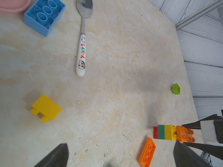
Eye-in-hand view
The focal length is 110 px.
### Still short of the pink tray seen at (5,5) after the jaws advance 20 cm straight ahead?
No.

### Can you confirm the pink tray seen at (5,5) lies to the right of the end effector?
No.

